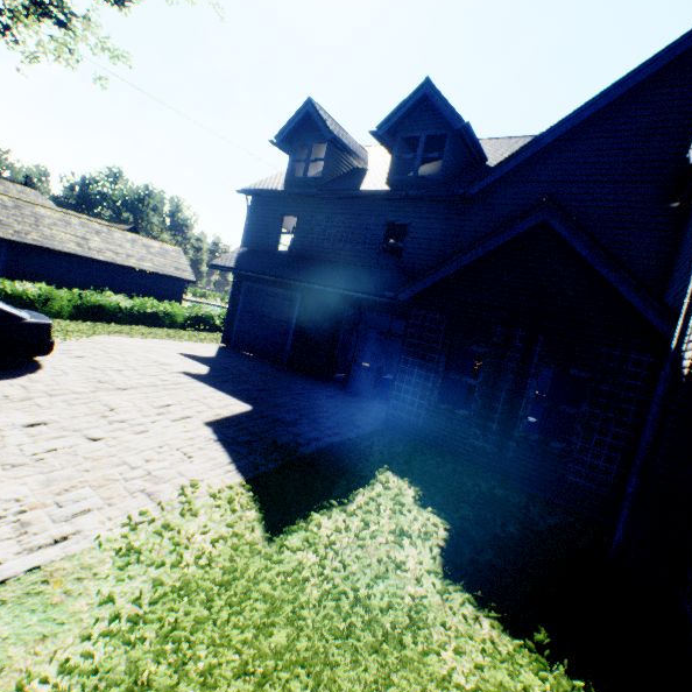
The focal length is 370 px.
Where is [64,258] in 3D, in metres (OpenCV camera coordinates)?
(-16.04, -5.04, 21.52)

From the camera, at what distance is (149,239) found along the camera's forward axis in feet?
89.8

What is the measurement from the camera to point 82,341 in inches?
467

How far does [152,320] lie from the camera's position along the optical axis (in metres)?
22.9

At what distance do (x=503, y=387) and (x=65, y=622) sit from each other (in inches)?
304

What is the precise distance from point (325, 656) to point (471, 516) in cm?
335

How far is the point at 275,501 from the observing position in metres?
5.45

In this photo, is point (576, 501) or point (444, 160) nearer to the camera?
point (576, 501)

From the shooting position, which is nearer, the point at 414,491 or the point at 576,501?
the point at 414,491

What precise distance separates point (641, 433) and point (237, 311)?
578 inches

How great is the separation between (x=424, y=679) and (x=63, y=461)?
5427mm

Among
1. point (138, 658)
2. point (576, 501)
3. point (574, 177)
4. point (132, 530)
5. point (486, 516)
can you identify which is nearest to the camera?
point (138, 658)

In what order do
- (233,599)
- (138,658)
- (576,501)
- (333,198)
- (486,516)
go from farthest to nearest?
(333,198) → (576,501) → (486,516) → (233,599) → (138,658)

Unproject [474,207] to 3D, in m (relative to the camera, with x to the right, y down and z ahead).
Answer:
(3.87, -4.15, 11.10)

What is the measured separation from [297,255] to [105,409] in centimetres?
936

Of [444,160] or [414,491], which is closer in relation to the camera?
[414,491]

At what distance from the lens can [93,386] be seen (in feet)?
27.8

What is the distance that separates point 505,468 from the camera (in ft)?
26.1

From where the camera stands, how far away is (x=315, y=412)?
31.1ft

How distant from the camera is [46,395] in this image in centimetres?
759

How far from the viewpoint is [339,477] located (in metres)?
6.31

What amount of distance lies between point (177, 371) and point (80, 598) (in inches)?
295

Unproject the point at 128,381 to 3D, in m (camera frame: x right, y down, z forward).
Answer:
(-5.25, 0.85, 9.13)
